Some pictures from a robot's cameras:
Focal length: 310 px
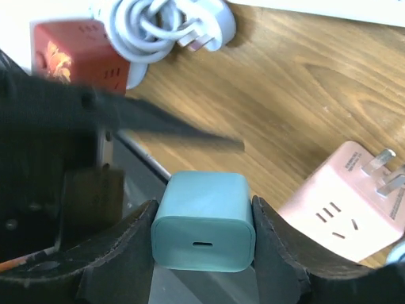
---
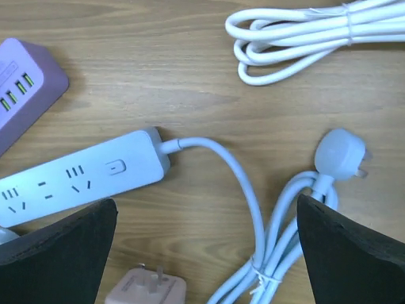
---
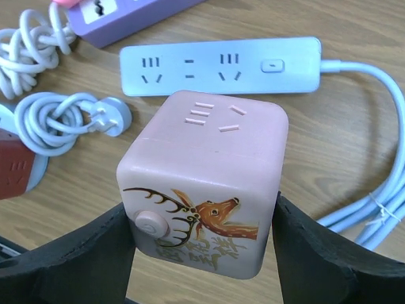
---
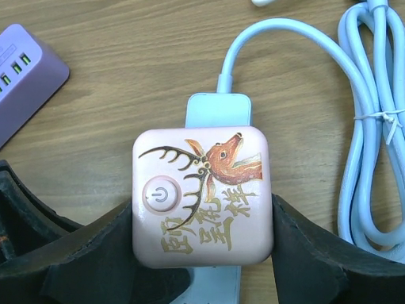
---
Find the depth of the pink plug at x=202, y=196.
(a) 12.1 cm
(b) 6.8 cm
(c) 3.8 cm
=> (a) 12.1 cm
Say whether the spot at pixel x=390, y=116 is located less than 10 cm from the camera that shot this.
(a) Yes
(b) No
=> (b) No
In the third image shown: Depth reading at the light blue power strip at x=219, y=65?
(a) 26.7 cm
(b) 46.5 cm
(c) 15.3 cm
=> (a) 26.7 cm
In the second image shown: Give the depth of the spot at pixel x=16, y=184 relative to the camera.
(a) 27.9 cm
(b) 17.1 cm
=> (a) 27.9 cm
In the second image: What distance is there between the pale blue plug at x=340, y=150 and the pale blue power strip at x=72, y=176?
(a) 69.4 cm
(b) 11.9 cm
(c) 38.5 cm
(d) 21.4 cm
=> (d) 21.4 cm
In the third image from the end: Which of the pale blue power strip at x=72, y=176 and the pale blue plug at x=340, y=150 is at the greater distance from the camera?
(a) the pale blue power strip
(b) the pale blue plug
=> (a) the pale blue power strip
